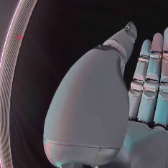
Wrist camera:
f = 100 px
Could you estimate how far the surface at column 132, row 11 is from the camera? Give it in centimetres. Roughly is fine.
Relative to the camera, the surface at column 132, row 11 sits at a depth of 58 centimetres.
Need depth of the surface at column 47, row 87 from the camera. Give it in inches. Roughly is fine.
Measured from the camera, the surface at column 47, row 87 is 38 inches away.
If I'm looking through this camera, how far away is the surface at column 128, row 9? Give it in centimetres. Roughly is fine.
The camera is separated from the surface at column 128, row 9 by 59 centimetres.
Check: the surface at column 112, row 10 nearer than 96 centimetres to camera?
yes
